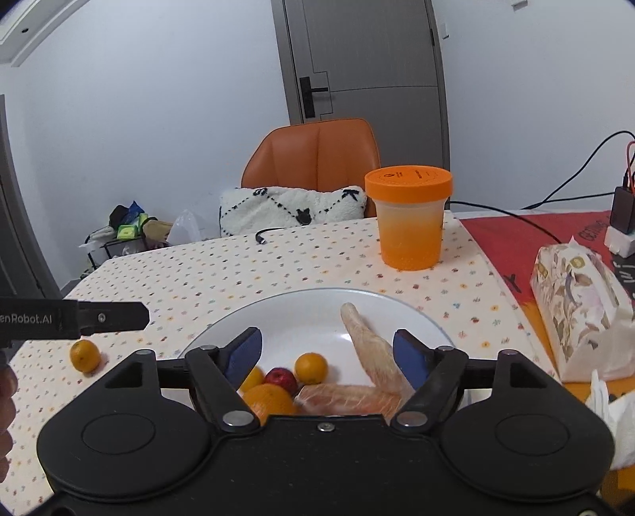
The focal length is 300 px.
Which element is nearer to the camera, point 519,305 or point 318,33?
point 519,305

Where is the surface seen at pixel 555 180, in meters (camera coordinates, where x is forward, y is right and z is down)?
(0.685, 0.707, -0.253)

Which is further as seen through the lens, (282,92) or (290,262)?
(282,92)

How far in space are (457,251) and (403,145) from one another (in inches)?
54.30

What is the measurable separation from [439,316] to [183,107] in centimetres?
177.7

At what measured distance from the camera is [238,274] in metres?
0.388

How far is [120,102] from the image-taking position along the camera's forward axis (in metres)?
1.354

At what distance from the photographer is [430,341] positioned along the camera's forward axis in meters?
0.194

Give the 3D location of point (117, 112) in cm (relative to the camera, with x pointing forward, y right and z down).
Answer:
(138.6, -135.5, -97.4)

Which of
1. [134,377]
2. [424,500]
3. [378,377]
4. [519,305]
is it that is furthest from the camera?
[519,305]

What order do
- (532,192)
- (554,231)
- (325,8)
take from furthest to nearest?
1. (325,8)
2. (532,192)
3. (554,231)

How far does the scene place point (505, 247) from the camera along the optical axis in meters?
0.347

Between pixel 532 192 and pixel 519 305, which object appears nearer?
pixel 519 305

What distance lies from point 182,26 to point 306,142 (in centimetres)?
129.7

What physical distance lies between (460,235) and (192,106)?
166.2 cm

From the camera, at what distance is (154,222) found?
5.241 feet

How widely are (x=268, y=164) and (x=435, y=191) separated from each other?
738 mm

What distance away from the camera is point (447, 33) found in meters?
1.087

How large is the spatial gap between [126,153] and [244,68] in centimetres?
94.6

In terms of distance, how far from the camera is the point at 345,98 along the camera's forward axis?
1.422 m

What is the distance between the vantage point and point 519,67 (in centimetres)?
67.8

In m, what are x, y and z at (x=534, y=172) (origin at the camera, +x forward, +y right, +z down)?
(0.793, 0.708, -0.309)

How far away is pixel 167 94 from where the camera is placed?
137.3 cm
